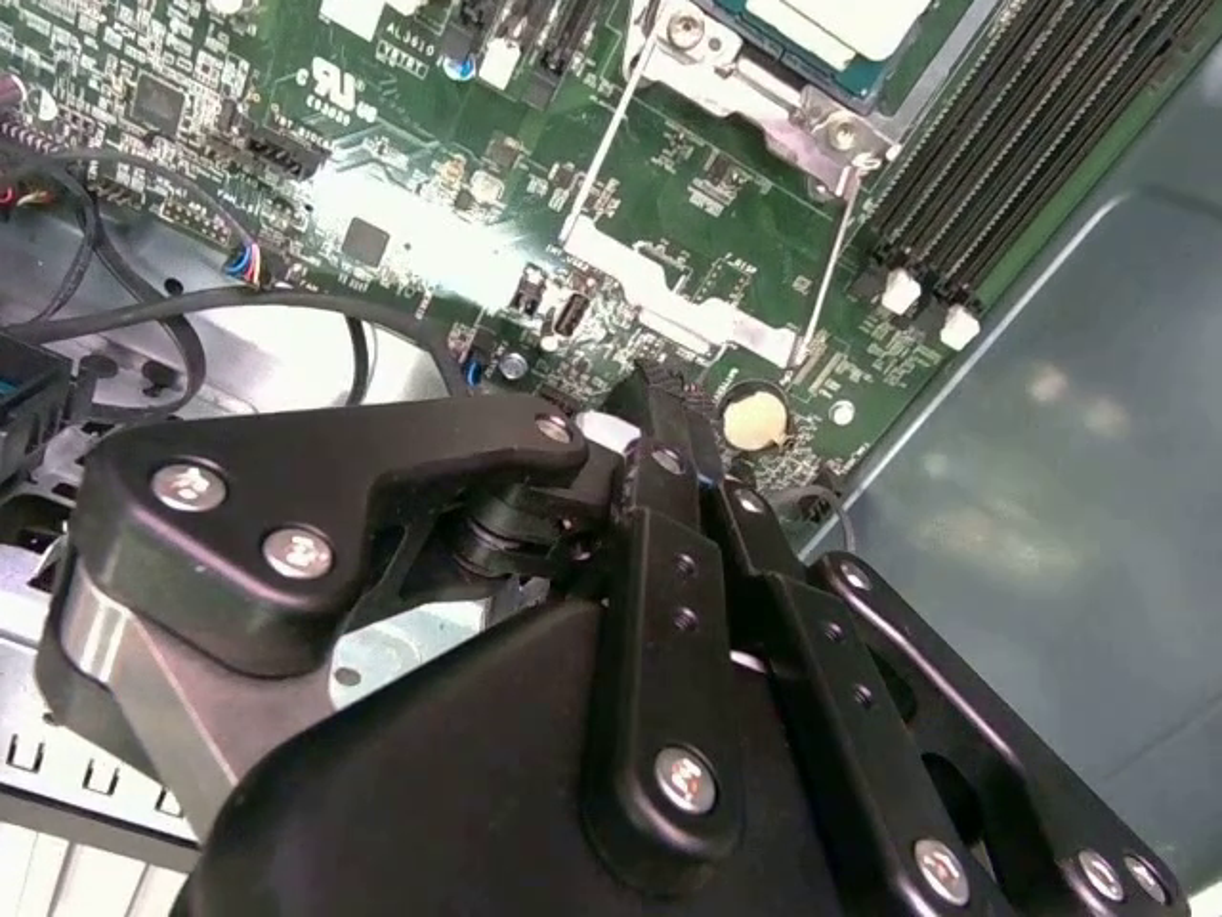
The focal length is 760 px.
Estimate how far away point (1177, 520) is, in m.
0.14
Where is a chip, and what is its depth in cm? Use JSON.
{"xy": [159, 104], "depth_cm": 18.9}
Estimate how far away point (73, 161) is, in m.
0.20
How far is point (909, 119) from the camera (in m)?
0.19
